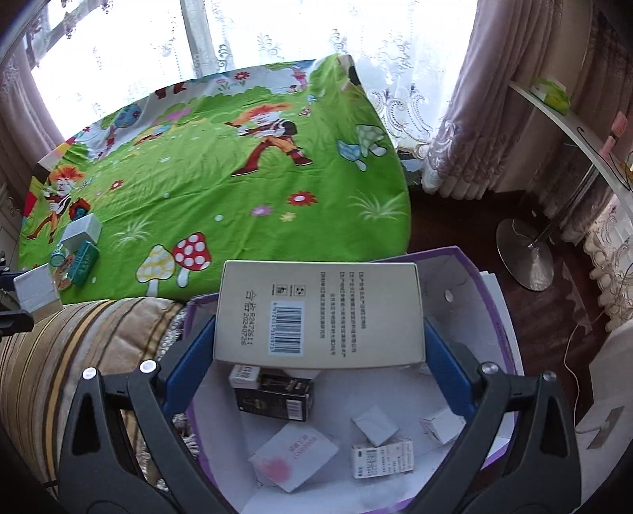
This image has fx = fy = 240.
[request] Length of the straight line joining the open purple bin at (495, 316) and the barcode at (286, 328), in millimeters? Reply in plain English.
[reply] The segment joining the open purple bin at (495, 316) and the barcode at (286, 328) has a length of 223 millimeters.
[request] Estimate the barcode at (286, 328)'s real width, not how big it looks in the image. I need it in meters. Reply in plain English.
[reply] To grasp the barcode at (286, 328), the gripper must open about 0.014 meters.
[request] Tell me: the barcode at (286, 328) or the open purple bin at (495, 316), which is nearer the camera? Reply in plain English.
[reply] Comparing the barcode at (286, 328) with the open purple bin at (495, 316), the nearer to the camera is the barcode.
